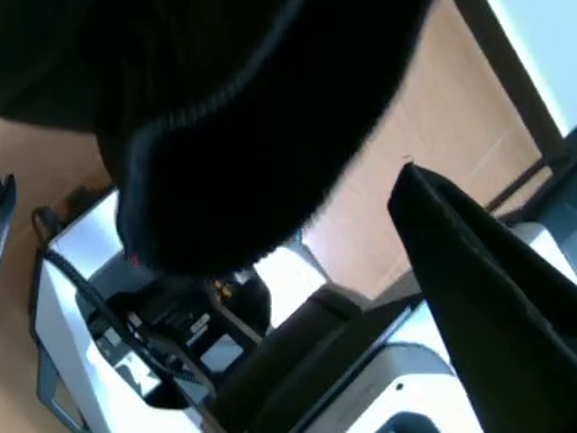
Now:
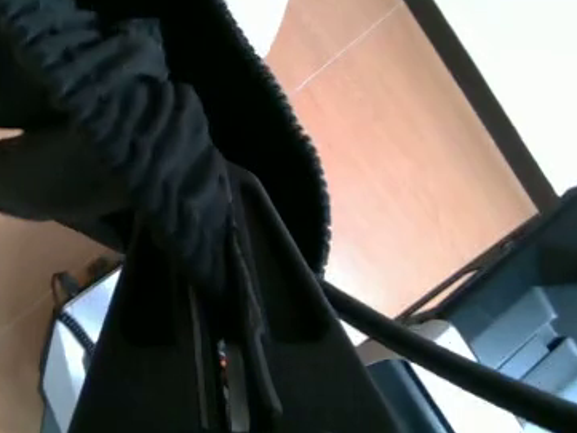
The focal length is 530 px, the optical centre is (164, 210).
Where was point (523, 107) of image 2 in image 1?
out of view
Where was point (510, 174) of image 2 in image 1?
[490, 65]
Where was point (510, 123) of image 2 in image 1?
[490, 10]
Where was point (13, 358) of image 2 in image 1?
out of view
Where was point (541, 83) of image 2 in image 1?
out of view
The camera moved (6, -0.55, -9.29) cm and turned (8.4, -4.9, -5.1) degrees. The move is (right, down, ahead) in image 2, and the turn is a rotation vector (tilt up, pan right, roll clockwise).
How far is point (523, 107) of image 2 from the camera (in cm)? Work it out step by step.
Same point in image 1: out of view, so can't triangulate
Estimated depth ~ 149.8 cm
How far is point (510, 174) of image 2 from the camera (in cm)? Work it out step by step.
Same point in image 1: (490, 65)
Lens distortion: small
Without the rotation = (490, 65) rotated by (-8.4, 4.9, 5.1) degrees = (555, 172)
Shift in x = 555 - 510 = 45 px
Pixels from centre = 555 - 164 = 391 px
Depth = (focal length * move right - pixels from centre * move ahead) / shift = (530 * 6 - 391 * (-9.29)) / 45 = (3180 - (-3632.39)) / 45 = 6812.39 / 45 = 151.4 cm
